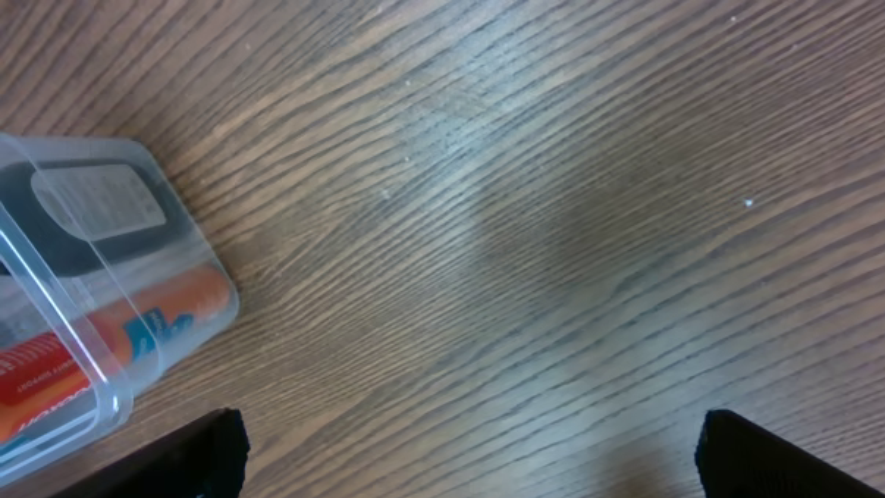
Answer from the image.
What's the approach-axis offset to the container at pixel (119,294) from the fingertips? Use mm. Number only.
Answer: 98
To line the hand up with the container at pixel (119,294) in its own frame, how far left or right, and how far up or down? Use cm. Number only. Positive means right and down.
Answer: -14.2, 2.1
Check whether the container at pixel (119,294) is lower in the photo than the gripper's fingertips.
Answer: no
